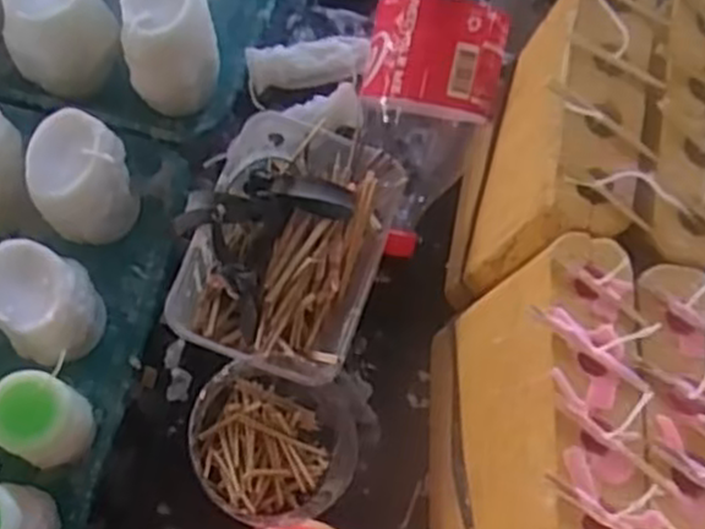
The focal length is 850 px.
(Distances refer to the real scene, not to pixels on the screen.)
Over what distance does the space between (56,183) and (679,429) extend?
0.399 meters

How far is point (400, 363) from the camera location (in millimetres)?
629

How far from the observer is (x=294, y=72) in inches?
25.57

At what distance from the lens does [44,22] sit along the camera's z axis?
23.19 inches

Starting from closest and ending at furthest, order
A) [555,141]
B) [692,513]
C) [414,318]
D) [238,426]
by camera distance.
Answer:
[692,513], [555,141], [238,426], [414,318]

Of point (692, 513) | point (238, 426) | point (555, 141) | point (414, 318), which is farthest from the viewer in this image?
point (414, 318)

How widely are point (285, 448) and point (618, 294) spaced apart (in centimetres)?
23.6

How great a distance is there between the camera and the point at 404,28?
0.574 metres

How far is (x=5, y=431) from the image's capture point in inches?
19.76

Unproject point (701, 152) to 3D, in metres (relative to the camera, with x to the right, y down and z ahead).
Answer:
(0.179, -0.058, 0.462)

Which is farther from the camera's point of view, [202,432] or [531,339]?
[202,432]

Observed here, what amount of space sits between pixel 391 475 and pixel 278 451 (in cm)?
9.1

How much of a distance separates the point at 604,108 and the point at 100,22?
1.212 ft

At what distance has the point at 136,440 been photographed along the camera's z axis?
0.621m

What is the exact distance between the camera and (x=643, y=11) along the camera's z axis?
0.482 m

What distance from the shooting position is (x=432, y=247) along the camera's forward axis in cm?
64.4

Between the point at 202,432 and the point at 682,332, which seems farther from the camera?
the point at 202,432

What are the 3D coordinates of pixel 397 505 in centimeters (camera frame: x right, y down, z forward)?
(3.0, 16.6, 59.4)

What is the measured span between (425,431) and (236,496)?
149 millimetres

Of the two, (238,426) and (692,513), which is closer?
(692,513)

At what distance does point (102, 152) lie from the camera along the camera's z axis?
0.570m

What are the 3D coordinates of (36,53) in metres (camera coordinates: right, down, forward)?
(-0.236, -0.158, 0.611)

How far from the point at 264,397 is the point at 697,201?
0.928 feet
